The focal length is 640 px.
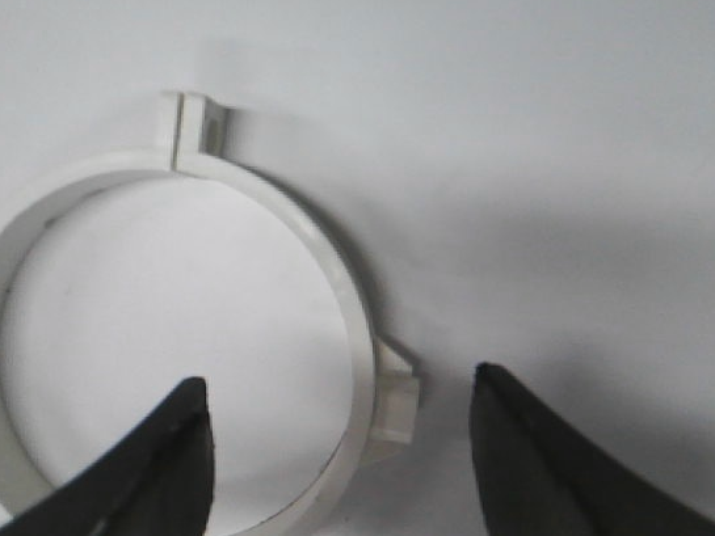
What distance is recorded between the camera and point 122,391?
7.32 inches

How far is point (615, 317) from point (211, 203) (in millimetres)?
115

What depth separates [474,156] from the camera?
17.6 cm

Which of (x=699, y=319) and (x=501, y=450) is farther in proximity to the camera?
(x=699, y=319)

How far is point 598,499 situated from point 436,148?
0.386 ft

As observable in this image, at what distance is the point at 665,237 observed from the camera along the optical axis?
0.176m

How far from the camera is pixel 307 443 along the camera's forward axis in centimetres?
18.5

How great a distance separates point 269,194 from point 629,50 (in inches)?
4.01

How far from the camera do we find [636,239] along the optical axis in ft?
0.577

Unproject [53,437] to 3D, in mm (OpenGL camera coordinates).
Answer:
(-88, -49, -187)

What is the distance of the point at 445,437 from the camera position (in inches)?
7.19

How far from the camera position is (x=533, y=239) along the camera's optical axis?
0.177 metres

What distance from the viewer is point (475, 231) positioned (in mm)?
178

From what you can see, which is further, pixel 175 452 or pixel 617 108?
pixel 617 108

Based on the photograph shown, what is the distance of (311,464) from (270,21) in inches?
4.91

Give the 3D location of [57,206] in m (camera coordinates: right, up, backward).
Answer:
(-0.082, 0.017, -0.174)

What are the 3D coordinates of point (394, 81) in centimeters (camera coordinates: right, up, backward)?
(1.0, 5.1, -17.6)

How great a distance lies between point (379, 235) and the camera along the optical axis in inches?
7.06

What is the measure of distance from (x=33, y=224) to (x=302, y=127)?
0.254 feet

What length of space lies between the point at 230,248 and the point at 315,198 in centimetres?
2.8

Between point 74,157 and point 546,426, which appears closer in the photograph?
point 546,426
